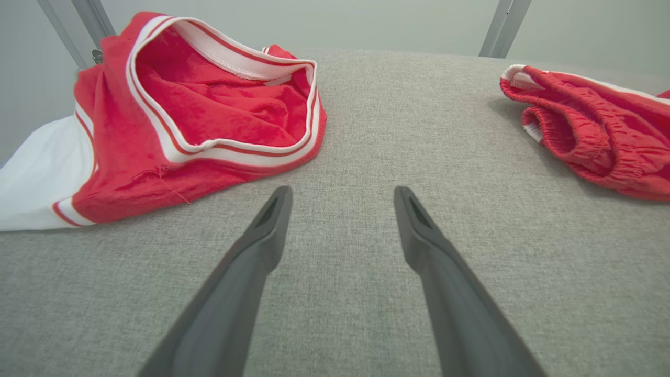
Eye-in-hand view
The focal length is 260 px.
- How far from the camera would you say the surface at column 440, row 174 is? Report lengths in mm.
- ~185 millimeters
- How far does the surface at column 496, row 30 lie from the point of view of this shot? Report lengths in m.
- ~0.624 meters
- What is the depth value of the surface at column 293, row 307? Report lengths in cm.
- ~13.1 centimeters
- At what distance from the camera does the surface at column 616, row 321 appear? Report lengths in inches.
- ~4.9 inches
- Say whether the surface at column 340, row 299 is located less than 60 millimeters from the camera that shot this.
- No
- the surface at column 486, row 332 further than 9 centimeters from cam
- No
